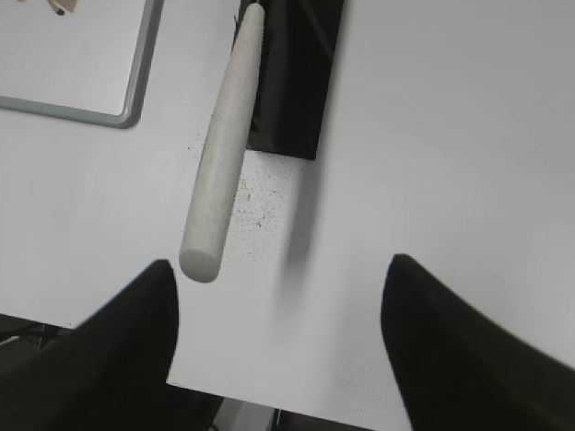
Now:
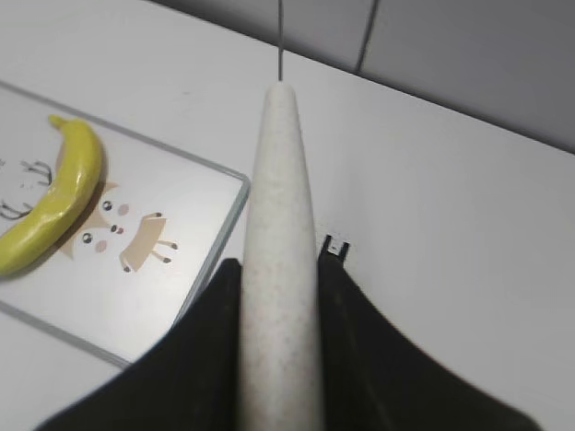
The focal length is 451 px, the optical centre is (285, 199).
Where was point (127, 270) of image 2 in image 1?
[61, 13]
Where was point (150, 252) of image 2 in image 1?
out of view
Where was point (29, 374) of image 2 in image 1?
out of view
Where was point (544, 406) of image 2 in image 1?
out of view
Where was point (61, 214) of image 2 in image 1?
out of view
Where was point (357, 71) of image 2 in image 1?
out of view
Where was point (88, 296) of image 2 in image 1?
[26, 51]
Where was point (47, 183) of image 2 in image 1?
out of view
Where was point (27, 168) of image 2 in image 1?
out of view
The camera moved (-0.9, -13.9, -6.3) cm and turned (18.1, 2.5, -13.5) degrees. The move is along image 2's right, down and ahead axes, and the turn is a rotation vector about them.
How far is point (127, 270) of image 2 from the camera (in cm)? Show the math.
Match in image 1: (61, 13)
Lens distortion: small
Without the rotation = (61, 13) rotated by (-18.1, -2.5, 13.5) degrees = (88, 117)
Parallax in y = 117 - 270 = -153 px
Pixels from centre = 117 - 199 = -82 px
Depth = (focal length * move down - pixels from centre * move ahead) / parallax = (451 * (-13.9) - (-82) * (-6.3)) / (-153) = (-6268.9 - 516.6) / (-153) = -6785.5 / (-153) = 44.3 cm
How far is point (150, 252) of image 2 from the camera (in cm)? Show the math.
Match in image 1: out of view, so can't triangulate
Depth ~ 45.5 cm
